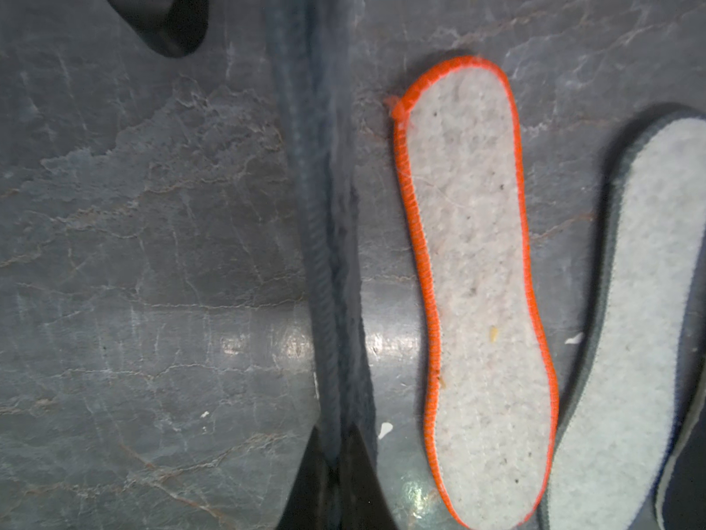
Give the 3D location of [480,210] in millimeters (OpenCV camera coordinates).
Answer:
(58, -23, 141)

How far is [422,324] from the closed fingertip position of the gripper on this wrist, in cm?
7.7

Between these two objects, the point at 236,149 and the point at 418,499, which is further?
the point at 418,499

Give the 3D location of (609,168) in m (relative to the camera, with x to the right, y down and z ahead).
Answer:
(0.124, -0.044, 0.153)

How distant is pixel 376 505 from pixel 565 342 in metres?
0.161

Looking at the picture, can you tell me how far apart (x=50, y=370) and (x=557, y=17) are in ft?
0.892

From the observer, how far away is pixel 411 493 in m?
0.179

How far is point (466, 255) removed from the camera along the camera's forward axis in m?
0.145

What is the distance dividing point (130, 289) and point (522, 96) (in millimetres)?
195

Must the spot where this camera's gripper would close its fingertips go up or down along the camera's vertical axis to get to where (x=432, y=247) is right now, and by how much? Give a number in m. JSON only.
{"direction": "up", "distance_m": 0.059}

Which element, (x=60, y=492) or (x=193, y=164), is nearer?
(x=193, y=164)

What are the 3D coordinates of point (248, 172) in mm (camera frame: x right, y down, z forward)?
(-46, -37, 125)

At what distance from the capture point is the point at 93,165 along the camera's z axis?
0.115 m

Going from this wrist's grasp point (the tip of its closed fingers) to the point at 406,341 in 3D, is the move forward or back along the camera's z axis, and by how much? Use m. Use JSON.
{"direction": "forward", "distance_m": 0.062}

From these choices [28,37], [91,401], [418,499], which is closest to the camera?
[28,37]

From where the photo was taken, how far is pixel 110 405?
13.9cm

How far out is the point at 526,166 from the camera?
147 mm

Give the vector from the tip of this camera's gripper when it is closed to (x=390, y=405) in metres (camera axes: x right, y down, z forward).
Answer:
(0.027, 0.020, 0.068)

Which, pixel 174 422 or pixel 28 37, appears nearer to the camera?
pixel 28 37

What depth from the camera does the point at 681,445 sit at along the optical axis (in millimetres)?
198

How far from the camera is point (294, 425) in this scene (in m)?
0.157

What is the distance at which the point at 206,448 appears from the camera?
15.2 centimetres

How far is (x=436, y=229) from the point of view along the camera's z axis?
0.139m

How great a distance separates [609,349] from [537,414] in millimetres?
52

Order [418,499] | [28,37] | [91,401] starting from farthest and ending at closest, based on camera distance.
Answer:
[418,499] > [91,401] > [28,37]

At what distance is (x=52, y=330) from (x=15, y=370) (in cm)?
2.7
